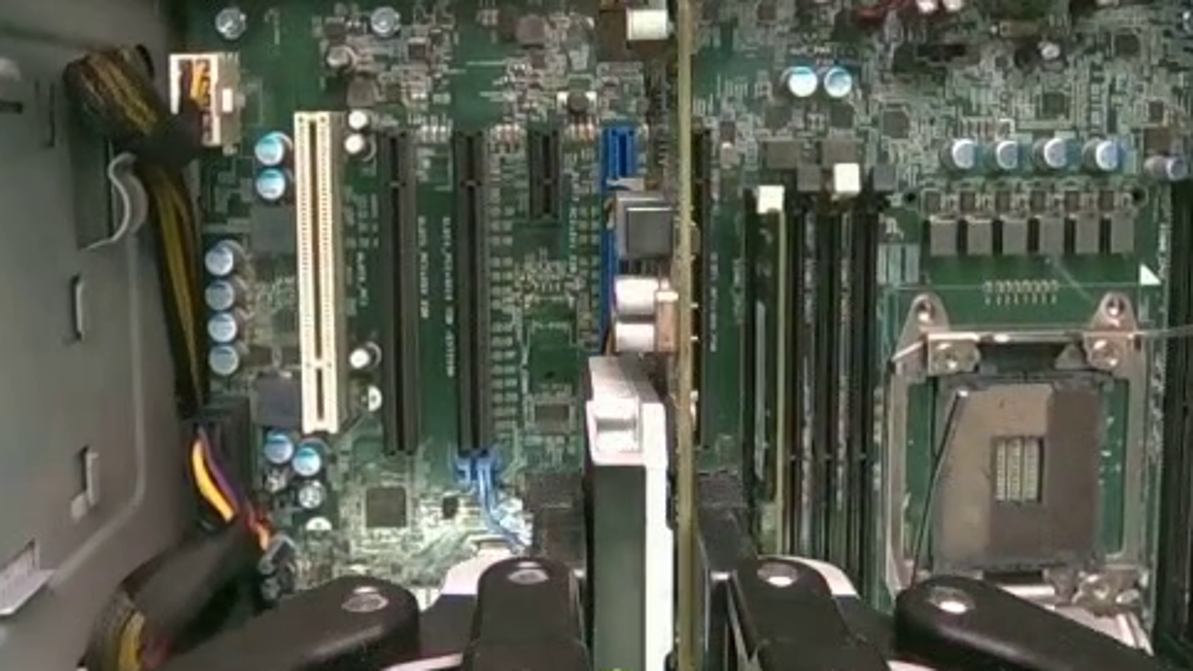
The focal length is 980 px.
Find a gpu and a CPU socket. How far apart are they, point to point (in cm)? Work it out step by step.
Gpu: pixel (629, 538), depth ≈ 13.2 cm
CPU socket: pixel (1020, 469), depth ≈ 28.0 cm
Difference in the image plane ≈ 12.5 cm
Depth difference = 28.0 − 13.2 = 14.8 cm
Total distance = √(difference in the image plane² + depth difference²) = √(12.5² + 14.8²) = 19.4 cm
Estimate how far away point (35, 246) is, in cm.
19.5
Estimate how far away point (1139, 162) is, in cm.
27.7
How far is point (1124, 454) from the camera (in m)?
0.282
